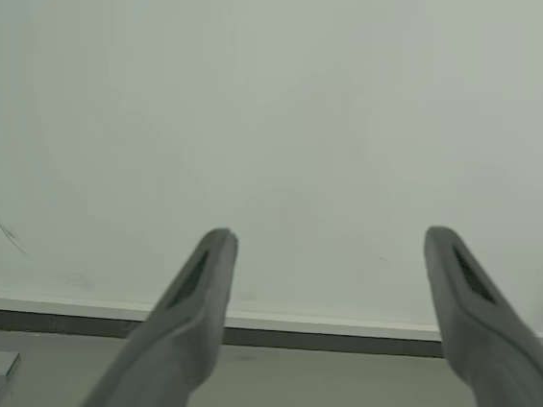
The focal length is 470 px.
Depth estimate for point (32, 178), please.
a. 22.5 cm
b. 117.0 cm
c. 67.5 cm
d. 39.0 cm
c

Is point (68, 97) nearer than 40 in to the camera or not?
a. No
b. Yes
b

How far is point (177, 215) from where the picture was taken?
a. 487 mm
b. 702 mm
b

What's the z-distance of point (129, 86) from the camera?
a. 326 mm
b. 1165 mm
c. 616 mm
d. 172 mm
c

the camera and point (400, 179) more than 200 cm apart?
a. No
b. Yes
a

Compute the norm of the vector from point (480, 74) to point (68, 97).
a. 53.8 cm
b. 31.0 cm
a

